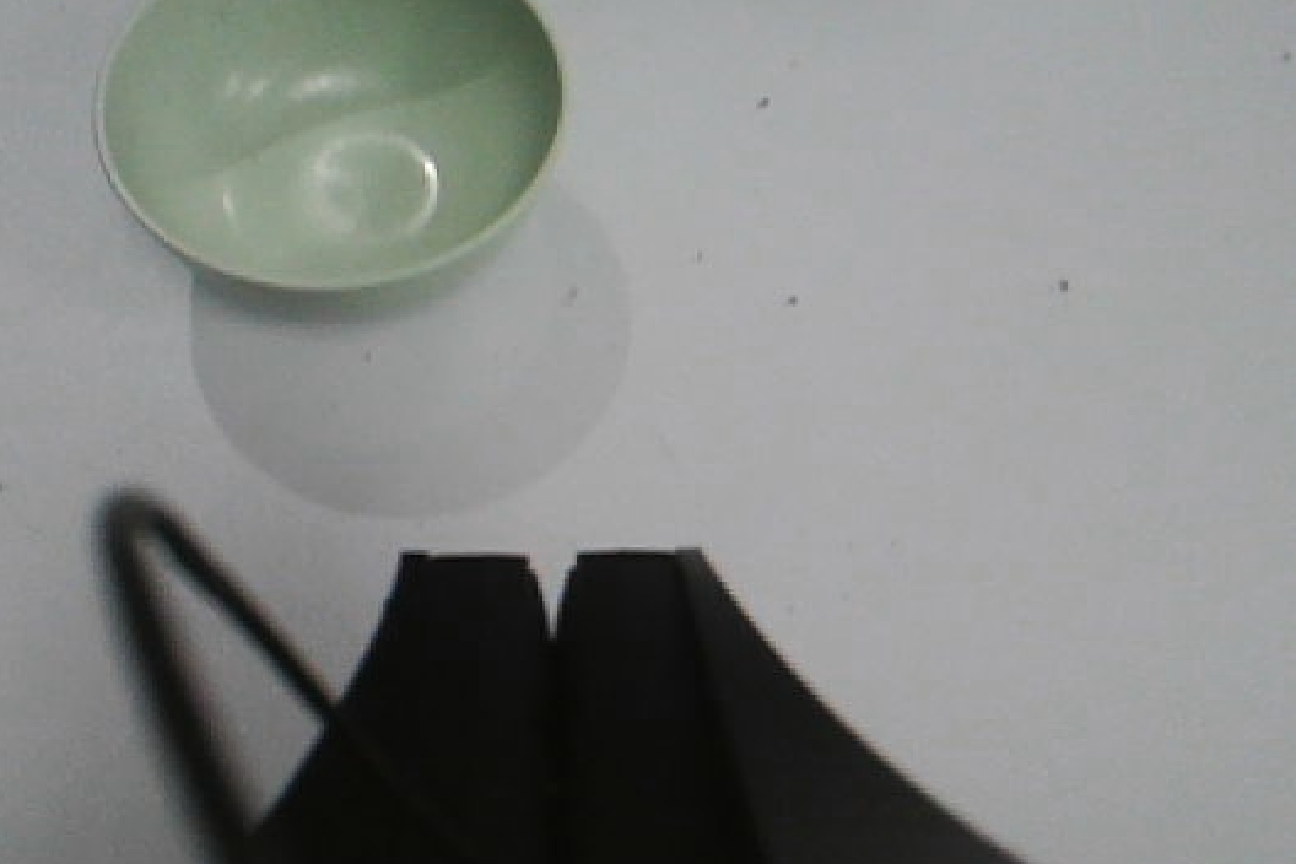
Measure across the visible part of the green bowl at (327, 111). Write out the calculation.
Actual span ≈ 13.3 cm
Opposite edges: (99, 109), (560, 109)
Apparent span = 560 − 99 = 461 px
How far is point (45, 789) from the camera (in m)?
0.31
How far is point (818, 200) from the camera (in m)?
0.40
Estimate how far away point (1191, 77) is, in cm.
43.0
